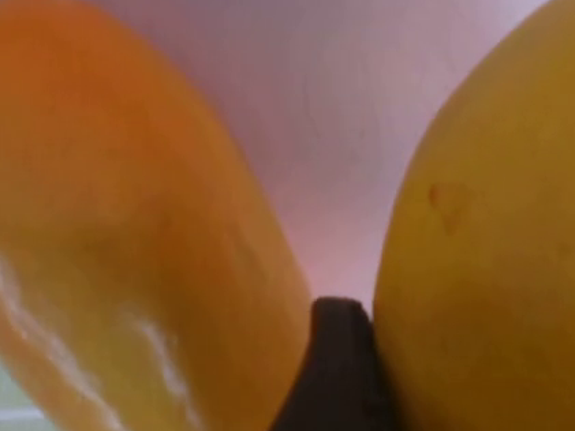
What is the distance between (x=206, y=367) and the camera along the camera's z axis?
140 mm

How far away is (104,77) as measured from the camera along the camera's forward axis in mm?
137

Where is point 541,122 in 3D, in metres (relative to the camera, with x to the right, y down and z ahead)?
(0.024, -0.009, 0.078)

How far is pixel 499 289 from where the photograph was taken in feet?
0.257

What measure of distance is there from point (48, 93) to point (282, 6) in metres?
0.063

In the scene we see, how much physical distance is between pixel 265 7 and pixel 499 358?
0.385 ft

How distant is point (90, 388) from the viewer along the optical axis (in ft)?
0.460

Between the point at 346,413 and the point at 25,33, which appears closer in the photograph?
the point at 346,413

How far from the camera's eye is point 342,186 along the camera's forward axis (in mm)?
188

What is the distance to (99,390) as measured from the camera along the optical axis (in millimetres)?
140

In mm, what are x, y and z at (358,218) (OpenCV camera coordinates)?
(16, 1, 190)

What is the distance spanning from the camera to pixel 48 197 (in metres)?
0.131

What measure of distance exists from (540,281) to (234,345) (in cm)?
7.5

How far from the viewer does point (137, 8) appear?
0.183 meters

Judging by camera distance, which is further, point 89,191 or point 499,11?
point 499,11

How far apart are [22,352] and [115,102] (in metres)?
0.046

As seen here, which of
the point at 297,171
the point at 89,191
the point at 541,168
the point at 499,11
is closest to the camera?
the point at 541,168
